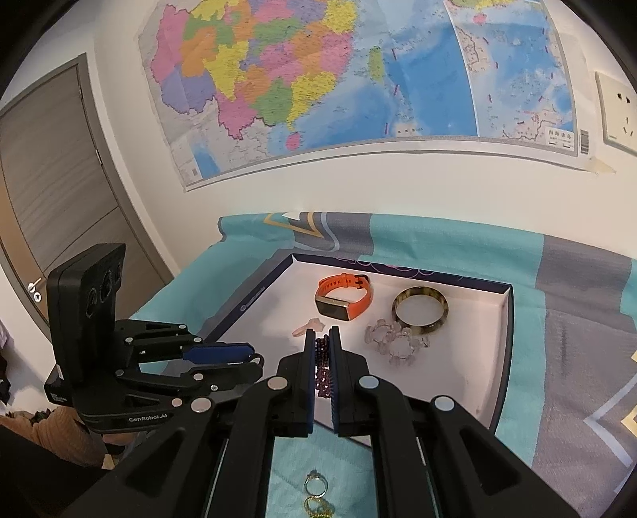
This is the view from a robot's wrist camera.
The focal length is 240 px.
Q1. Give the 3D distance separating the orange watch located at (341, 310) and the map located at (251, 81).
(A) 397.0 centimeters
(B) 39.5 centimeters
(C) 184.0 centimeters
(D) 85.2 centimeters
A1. B

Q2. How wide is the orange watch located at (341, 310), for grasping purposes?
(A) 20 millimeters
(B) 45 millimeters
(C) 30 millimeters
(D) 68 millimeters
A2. D

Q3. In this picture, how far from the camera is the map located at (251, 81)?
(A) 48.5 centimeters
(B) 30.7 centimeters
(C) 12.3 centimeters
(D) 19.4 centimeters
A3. B

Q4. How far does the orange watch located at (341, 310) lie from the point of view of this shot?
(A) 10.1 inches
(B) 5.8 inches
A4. A

